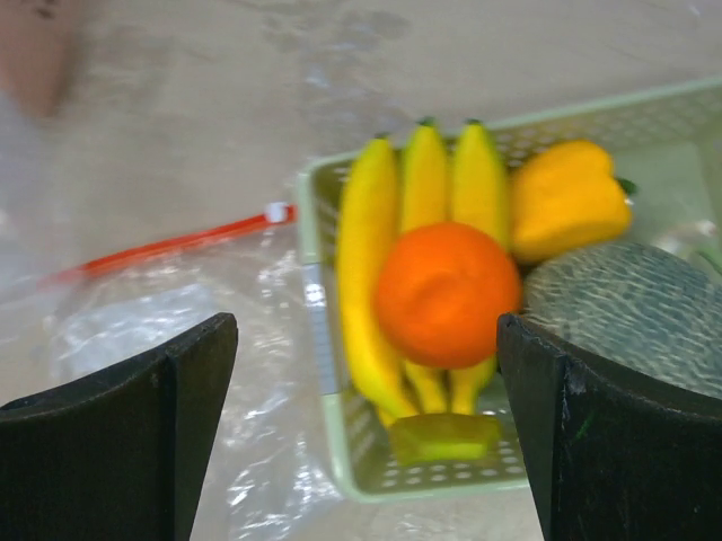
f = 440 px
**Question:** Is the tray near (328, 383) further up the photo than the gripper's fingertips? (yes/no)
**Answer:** no

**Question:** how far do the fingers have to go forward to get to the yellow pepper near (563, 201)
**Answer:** roughly 12.2 cm

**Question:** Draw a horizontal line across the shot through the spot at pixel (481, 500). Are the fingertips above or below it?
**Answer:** above

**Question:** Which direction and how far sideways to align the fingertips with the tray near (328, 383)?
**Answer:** left: 2.2 cm

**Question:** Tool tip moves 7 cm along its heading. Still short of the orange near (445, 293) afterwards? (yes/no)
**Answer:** no

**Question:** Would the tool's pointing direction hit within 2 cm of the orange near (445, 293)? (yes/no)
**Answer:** no

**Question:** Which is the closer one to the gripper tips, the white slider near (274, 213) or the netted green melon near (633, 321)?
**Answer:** the netted green melon

